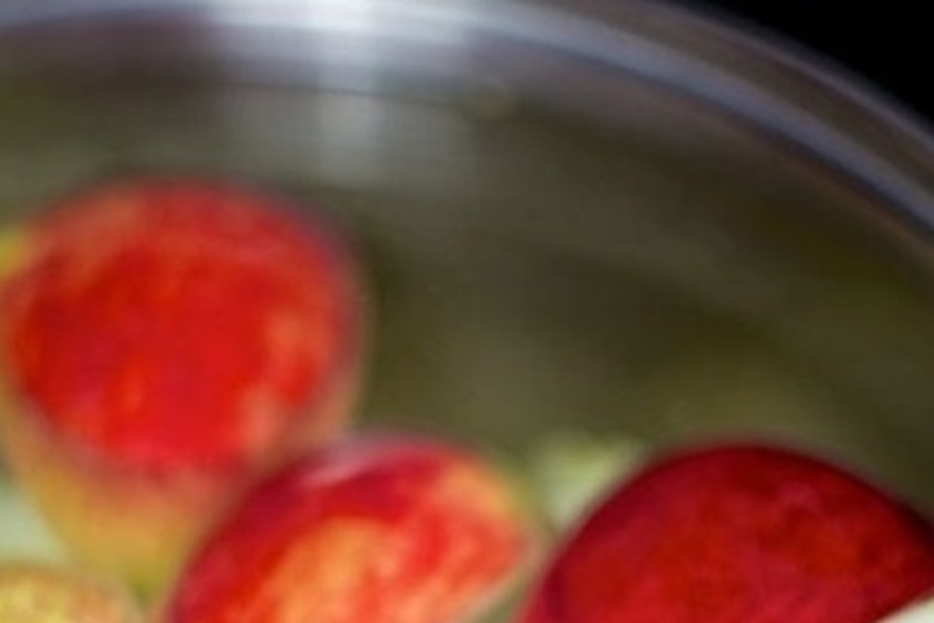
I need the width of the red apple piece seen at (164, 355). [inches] 2.2 in
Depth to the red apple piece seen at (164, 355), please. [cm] 57.2 cm
